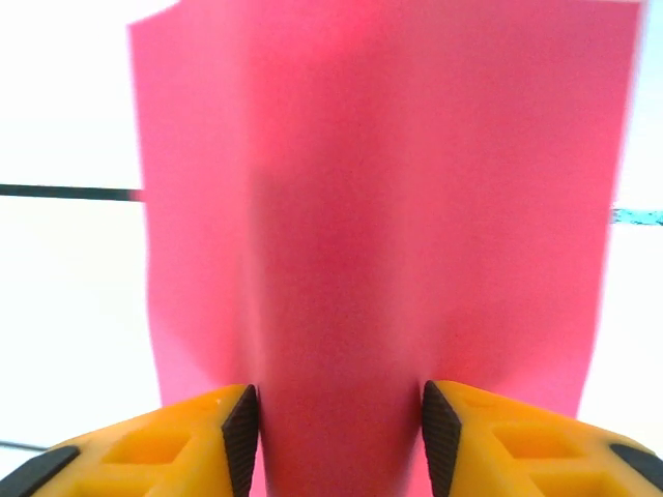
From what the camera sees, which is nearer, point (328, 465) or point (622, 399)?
point (328, 465)

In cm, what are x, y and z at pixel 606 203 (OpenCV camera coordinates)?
(7.4, -1.3, 10.9)

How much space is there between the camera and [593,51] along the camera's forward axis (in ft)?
0.328

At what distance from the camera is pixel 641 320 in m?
0.115

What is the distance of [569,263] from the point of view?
112 millimetres

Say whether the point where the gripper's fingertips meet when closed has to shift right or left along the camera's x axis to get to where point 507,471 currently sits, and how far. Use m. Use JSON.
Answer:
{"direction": "right", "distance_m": 0.022}

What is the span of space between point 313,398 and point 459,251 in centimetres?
5.4

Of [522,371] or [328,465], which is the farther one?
[522,371]

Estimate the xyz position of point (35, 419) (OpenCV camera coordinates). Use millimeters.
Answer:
(-114, 65, 157)

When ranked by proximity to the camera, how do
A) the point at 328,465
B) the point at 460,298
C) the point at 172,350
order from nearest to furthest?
the point at 328,465, the point at 460,298, the point at 172,350

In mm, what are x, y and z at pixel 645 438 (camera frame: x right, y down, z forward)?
(94, 55, 121)

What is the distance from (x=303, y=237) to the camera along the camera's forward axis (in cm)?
9.2

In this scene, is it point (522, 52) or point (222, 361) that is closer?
point (522, 52)

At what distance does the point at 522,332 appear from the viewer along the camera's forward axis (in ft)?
0.377

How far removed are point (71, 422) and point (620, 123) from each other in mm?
205

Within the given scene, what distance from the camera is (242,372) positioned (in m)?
0.124

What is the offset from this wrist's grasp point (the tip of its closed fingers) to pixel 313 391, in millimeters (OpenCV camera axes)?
(-6, -4, -2)

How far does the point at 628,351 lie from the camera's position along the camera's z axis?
11.7 centimetres

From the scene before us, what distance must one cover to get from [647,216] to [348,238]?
0.275ft

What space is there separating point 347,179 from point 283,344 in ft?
0.131

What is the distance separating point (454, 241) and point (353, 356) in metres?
0.042

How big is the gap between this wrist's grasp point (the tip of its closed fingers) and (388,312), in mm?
24

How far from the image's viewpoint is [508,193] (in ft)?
0.351

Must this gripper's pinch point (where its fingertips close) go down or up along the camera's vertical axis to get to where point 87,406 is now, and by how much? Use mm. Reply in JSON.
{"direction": "down", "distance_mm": 23}

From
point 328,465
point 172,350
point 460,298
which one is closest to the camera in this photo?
point 328,465

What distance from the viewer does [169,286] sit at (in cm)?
13.0

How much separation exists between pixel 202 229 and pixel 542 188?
95mm
